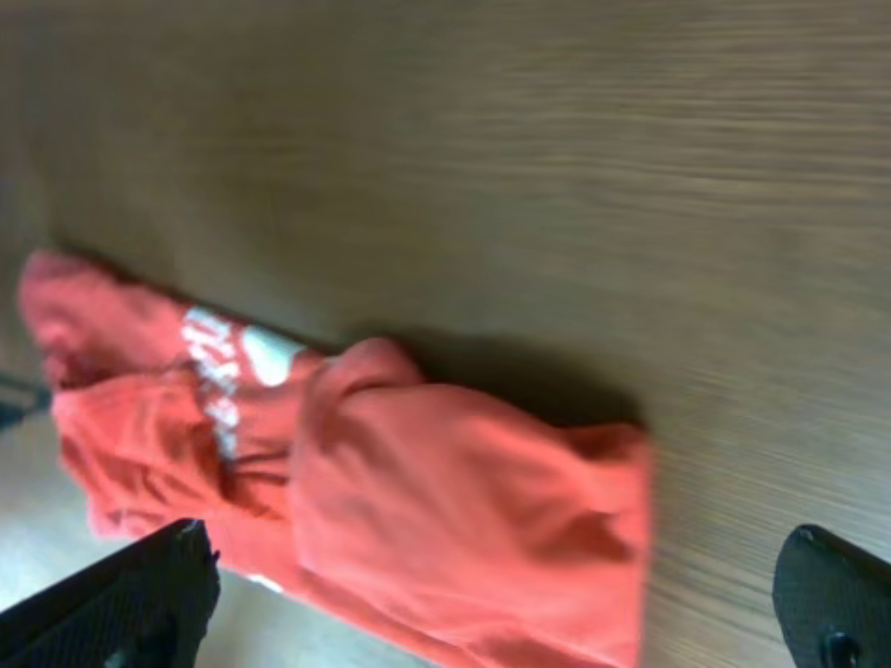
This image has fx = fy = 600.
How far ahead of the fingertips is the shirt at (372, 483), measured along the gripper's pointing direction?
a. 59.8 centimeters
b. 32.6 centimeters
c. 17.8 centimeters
c.
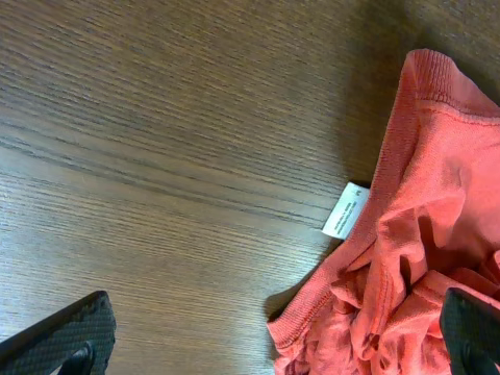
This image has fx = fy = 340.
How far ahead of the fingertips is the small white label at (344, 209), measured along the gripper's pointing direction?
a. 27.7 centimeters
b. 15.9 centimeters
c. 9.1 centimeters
c.
